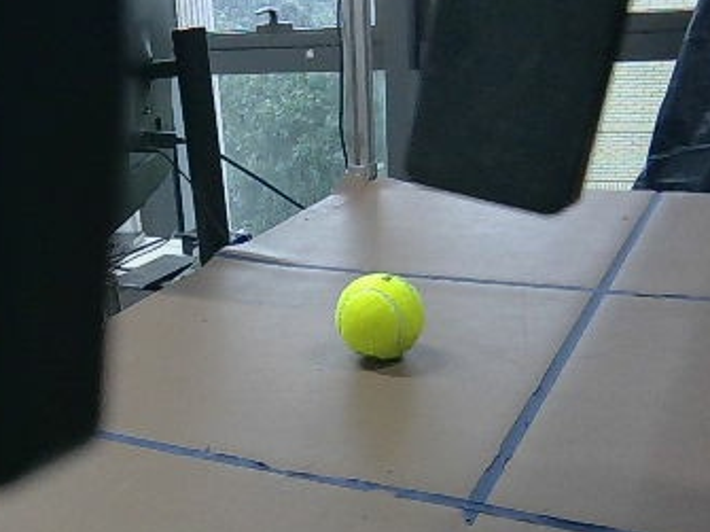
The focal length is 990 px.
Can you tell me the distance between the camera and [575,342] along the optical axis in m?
0.80

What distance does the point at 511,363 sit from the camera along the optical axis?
2.507 ft

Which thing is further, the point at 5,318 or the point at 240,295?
the point at 240,295

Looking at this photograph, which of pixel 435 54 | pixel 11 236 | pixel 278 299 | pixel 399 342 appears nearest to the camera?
pixel 11 236

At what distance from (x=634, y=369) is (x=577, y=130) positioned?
597 millimetres

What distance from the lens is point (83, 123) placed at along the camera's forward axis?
9.6 cm

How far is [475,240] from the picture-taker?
1100 millimetres

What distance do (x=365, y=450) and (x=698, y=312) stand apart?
364 millimetres

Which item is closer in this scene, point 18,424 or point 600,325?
point 18,424

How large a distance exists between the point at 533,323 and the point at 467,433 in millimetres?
215

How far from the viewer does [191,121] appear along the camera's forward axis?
120.5 centimetres

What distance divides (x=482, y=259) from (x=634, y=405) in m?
0.37

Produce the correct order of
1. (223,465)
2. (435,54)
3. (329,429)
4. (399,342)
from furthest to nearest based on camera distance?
(399,342), (329,429), (223,465), (435,54)

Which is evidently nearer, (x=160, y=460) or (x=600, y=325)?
(x=160, y=460)

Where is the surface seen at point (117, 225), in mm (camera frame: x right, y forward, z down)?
(-25, 103, -4)

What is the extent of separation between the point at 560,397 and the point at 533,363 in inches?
2.53

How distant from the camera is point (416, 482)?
0.59 m

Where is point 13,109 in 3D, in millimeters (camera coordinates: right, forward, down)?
(-32, 91, -15)

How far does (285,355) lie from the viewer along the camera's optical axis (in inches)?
31.33

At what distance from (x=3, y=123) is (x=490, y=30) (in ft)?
0.36

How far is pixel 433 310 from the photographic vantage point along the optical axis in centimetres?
89.0

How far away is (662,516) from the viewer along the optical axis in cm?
54.8

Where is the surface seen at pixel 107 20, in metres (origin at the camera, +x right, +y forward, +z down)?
(-0.024, 0.095, -0.024)
